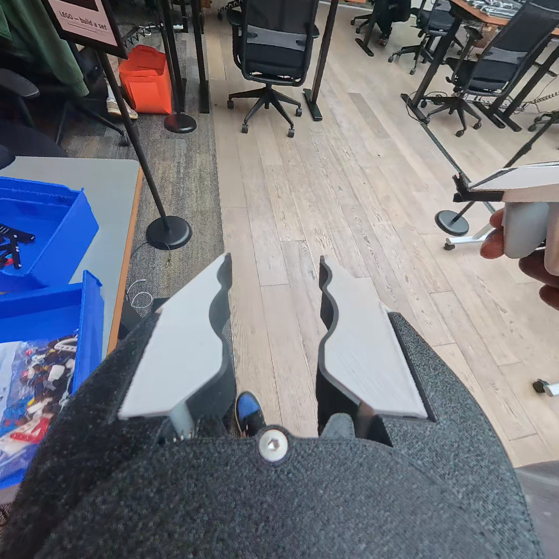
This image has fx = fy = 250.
**Question:** Distance of the blue shoe located at (248,409) from the lens? Tell me briefly.
**Answer:** Its depth is about 0.97m.

**Question:** Does the gap between the lens and the wood floor located at (354,210) exceed 0.8m?
**Answer:** yep

**Question:** Is the spot at pixel (443,86) nearer to the point the photo was taken from than the counter located at (110,185)?
**Answer:** nope

**Question:** What is the true 3D distance from the wood floor located at (354,210) to the spot at pixel (443,86)? Tell me briefly.
**Answer:** Approximately 3.00m.

**Question:** Report the depth value at the spot at pixel (293,412). Tell me briefly.
**Answer:** Approximately 1.04m.

